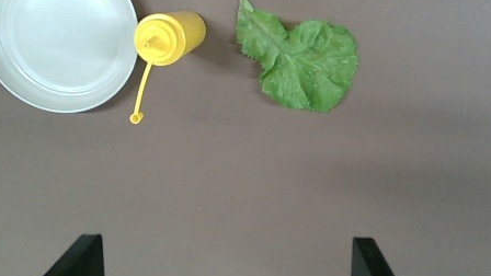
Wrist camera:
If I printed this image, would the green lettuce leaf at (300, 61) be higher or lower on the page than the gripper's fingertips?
In the image, the green lettuce leaf at (300, 61) appears higher than the gripper's fingertips.
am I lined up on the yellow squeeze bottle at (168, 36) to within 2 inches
Nope
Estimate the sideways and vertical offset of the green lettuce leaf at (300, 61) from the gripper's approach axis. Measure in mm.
Shift 64 millimeters to the right and 56 millimeters up.
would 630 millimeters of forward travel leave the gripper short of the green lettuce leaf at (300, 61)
Nope
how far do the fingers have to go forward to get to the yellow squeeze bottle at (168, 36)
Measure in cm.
It's 22.2 centimeters.
